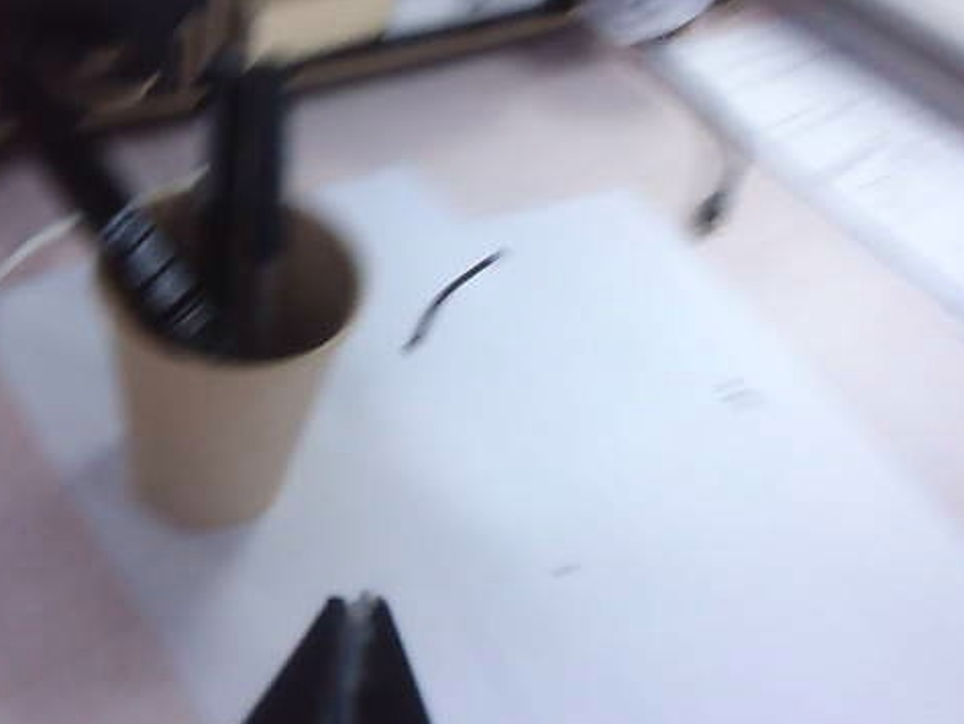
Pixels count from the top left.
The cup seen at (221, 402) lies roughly 16 centimetres from the fingertips.
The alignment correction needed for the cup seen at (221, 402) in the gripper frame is 5 centimetres to the left and 7 centimetres down.
